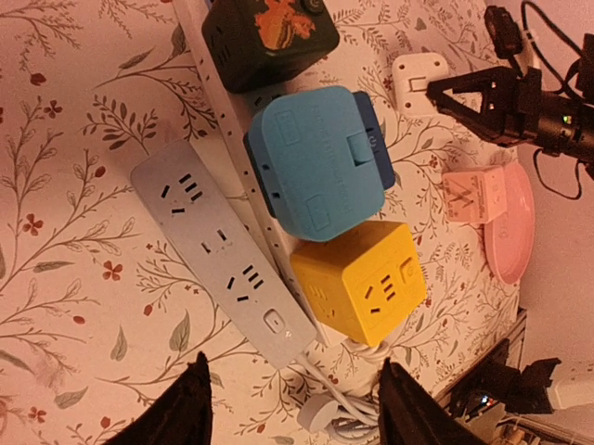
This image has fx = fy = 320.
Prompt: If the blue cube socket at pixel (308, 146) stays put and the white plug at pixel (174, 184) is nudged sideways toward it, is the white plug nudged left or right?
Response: right

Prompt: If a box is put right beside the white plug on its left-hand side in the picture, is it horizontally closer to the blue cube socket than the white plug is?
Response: no

